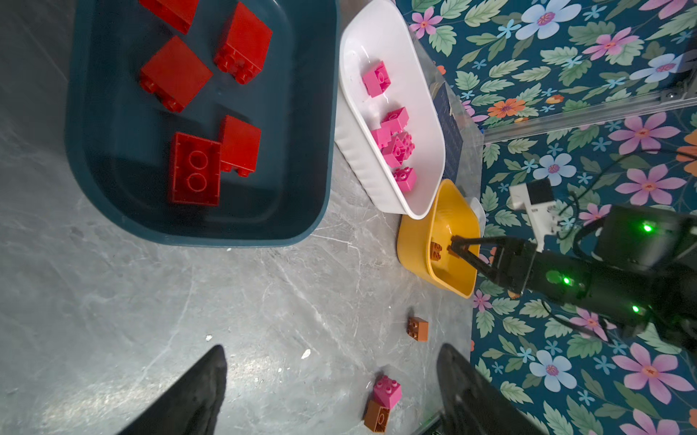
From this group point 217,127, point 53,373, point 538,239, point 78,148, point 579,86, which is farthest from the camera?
point 579,86

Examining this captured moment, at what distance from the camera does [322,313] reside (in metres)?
0.302

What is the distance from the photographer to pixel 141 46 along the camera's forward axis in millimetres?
176

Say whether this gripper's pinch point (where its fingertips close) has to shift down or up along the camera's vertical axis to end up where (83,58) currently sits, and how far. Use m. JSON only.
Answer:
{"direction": "up", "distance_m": 0.119}

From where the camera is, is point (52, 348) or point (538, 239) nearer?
point (52, 348)

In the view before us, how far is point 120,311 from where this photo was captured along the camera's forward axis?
0.171 meters

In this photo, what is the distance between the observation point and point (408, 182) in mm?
380

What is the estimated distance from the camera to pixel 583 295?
28.7 centimetres

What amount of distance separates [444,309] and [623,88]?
0.643 m

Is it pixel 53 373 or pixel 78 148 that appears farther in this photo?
pixel 53 373

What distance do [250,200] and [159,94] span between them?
100 millimetres

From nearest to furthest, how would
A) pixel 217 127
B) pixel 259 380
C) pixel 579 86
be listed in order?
pixel 217 127 < pixel 259 380 < pixel 579 86

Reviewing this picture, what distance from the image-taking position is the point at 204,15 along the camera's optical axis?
8.11 inches

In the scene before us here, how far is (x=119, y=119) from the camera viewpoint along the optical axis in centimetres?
16.8

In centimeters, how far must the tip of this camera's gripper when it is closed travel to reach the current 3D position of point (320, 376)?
24.3

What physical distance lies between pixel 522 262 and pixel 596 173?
1.819 feet

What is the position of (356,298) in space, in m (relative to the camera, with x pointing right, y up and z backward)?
(0.025, -0.107, -0.347)

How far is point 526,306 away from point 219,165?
2.693 feet

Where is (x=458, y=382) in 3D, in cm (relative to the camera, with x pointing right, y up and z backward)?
(3.8, -4.9, -7.8)

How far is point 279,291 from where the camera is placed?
26.0 centimetres

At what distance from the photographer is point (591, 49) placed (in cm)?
48.5

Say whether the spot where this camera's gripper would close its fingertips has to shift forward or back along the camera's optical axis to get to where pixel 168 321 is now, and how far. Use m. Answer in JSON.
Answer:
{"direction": "forward", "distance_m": 0.096}

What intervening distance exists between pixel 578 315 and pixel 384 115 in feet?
2.210

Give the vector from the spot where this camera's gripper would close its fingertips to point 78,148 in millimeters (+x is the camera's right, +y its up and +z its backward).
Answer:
(-119, 80, -16)

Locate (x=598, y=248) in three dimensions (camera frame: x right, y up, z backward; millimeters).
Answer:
(304, -33, -284)

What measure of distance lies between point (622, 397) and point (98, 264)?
3.050 ft

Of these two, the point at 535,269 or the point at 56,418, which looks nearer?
the point at 56,418
